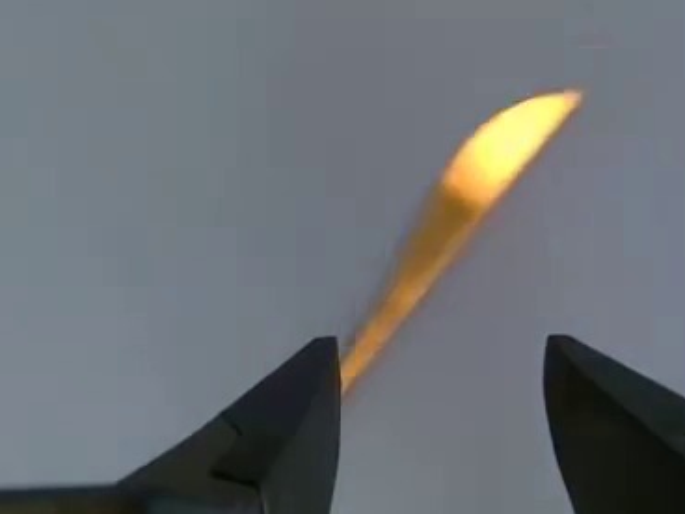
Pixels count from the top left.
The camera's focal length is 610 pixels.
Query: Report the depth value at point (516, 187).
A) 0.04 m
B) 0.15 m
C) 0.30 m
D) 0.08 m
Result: B
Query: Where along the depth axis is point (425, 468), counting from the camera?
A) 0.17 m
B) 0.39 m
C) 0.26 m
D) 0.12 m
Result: A
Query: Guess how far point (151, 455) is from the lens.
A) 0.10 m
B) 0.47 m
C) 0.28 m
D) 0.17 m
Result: D
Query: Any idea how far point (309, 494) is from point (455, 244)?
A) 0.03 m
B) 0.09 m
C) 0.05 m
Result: B
